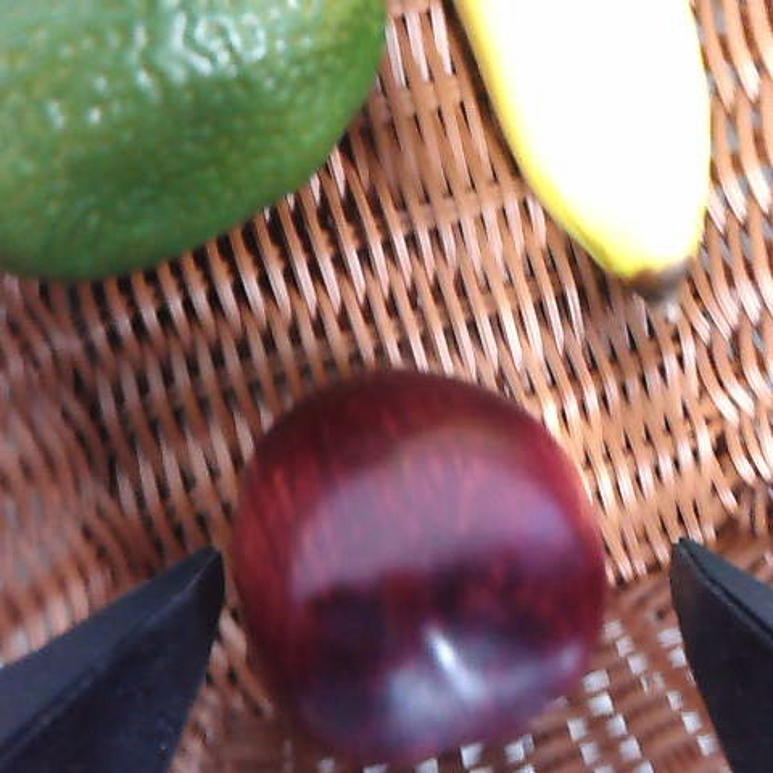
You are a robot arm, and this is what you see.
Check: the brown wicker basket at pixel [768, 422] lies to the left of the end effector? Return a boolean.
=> False
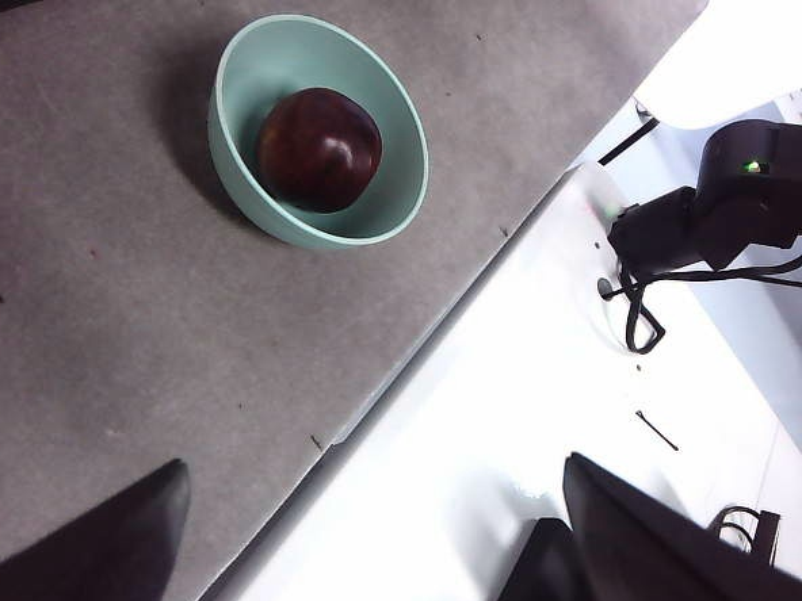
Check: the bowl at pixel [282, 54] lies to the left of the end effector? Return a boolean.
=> True
